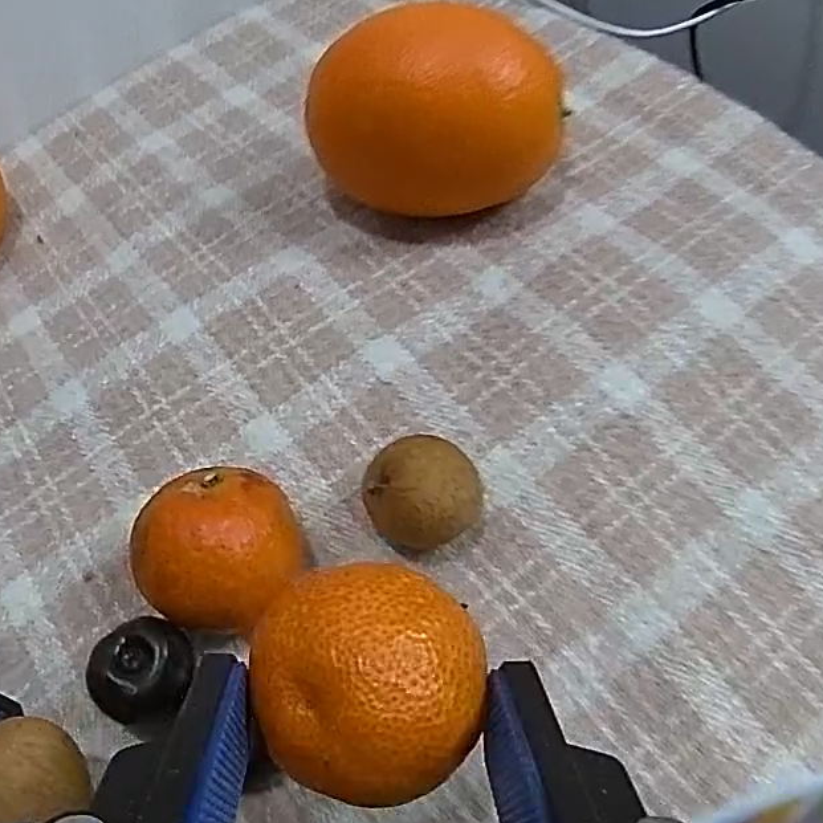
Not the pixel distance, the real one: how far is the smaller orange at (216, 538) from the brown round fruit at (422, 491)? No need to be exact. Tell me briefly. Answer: About 2 inches apart.
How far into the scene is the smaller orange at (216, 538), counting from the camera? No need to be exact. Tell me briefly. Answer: 7 inches from the camera.
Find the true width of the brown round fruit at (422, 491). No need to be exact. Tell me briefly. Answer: Best guess: 1 inch.
